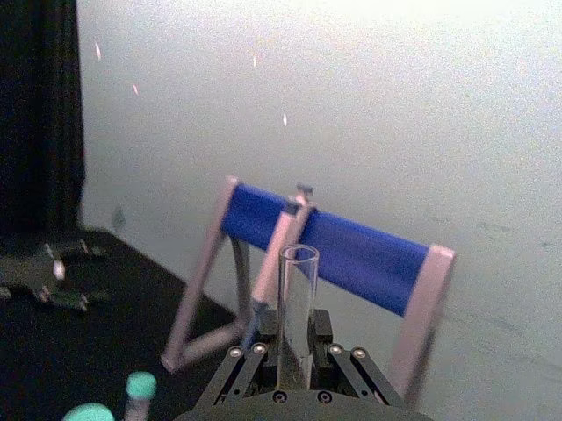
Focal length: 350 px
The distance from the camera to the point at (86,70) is 899 millimetres.
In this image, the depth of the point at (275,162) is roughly 553 millimetres.
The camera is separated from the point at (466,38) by 370 millimetres.
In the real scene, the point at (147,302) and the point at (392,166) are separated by 485 millimetres, point to point.
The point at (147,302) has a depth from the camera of 632 millimetres.
